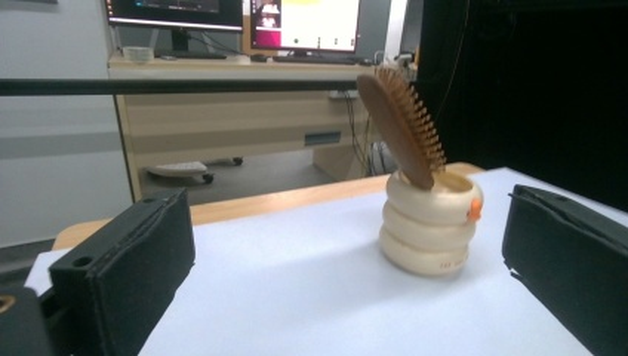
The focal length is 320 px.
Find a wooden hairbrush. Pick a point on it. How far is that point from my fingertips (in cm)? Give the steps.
Where the fingertips would meet: at (341, 199), depth ≈ 11.4 cm
Wooden hairbrush: at (396, 107), depth ≈ 27.6 cm
Forward = object depth - fingertip depth = 27.6 - 11.4 = 16.2 cm
Right of the fingertips ≈ 6.0 cm
Down from the fingertips ≈ -6.8 cm
Total distance = √(forward² + right² + down²) = √(16.2² + 6.0² + (-6.8)²) = 18.6 cm
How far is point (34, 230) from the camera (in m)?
1.24
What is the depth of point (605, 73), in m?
1.09
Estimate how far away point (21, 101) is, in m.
1.07
